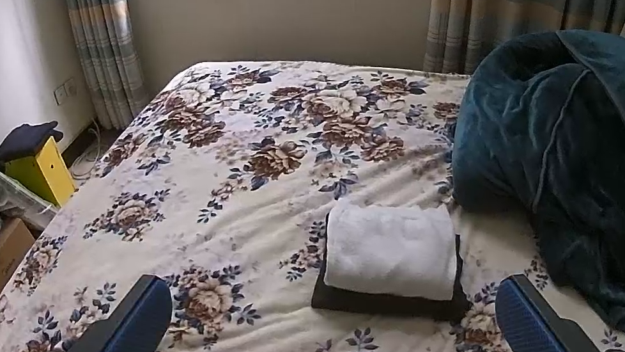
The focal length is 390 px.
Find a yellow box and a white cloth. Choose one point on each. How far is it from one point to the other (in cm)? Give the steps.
Yellow box: pixel (43, 173), depth ≈ 126.3 cm
White cloth: pixel (399, 251), depth ≈ 71.7 cm
Difference across the image ≈ 131.8 cm
Depth difference = 126.3 - 71.7 = 54.6 cm
Straight-line distance = √(difference across the image² + depth difference²) = √(131.8² + 54.6²) = 142.7 cm
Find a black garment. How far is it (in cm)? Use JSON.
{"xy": [26, 138], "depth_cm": 124.9}
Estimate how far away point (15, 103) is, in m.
1.308
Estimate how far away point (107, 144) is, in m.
1.804
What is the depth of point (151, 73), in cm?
187.5
